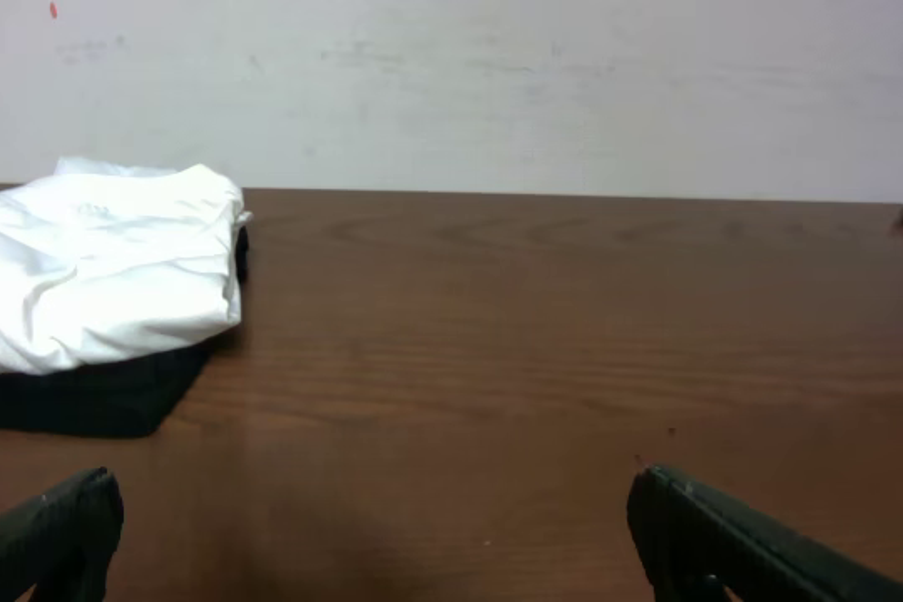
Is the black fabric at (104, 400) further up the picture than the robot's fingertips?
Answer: Yes.
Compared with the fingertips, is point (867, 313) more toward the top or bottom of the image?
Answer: Point (867, 313) is nearer the top of the image than the fingertips.
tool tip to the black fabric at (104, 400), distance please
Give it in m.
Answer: Something like 0.261m.
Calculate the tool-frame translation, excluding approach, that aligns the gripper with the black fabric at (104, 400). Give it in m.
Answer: The gripper should go 0.155m left and 0.112m down.
